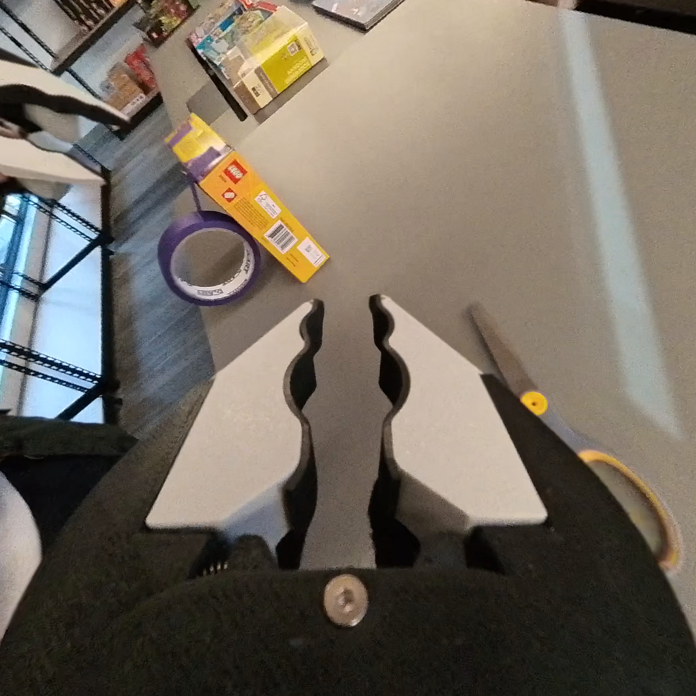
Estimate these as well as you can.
closer one? the tape roll at pixel (208, 260) / the spot at (304, 590) -> The spot at (304, 590)
how far away is the spot at (520, 675) from the spot at (275, 91) -> Roughly 93.9 cm
What depth does the camera see the spot at (520, 675) at? -> Roughly 4.5 cm
At what distance from the camera does the spot at (275, 91) appear? -> Roughly 77.1 cm
Which is at less depth: the spot at (446, 368) or the spot at (74, 297)? -> The spot at (446, 368)
